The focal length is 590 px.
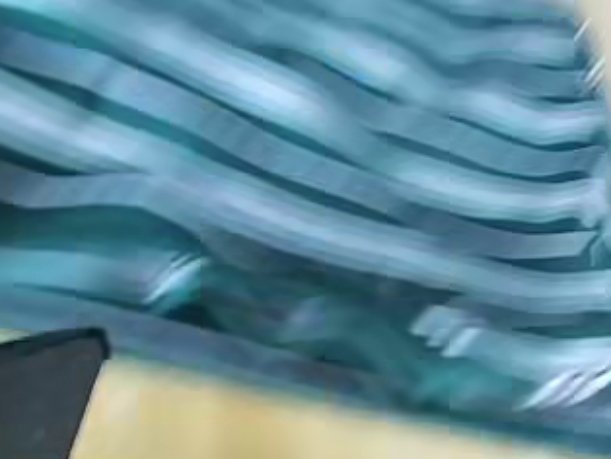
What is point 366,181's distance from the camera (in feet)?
0.730

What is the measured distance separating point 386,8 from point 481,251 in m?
0.126

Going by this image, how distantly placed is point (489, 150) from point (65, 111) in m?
0.172

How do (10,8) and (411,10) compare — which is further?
(411,10)

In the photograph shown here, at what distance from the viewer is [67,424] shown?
0.271ft

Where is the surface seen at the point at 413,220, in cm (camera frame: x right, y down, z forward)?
(4.1, -0.3, 22.3)

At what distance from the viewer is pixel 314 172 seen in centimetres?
21.3

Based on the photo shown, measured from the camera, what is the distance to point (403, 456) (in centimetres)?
17.1

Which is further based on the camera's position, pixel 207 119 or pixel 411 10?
pixel 411 10

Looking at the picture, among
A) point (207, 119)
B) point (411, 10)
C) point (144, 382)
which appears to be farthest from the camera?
point (411, 10)

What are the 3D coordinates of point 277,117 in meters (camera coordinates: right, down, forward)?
(-0.010, -0.039, 0.218)

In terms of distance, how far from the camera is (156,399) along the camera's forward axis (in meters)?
0.154

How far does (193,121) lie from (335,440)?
0.111 m

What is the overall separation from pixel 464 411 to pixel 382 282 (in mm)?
51

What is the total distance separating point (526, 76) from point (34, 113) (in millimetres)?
233

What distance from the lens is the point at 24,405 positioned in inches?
2.89

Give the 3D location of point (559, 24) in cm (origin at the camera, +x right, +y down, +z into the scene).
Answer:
(14.7, -11.7, 35.0)

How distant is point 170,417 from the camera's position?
0.153 m

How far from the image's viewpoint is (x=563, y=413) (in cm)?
20.4

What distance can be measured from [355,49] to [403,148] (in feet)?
0.165

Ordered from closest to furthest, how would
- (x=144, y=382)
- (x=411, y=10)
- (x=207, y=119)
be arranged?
(x=144, y=382) < (x=207, y=119) < (x=411, y=10)

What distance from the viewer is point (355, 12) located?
0.273 m

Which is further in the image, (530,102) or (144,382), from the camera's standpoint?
(530,102)
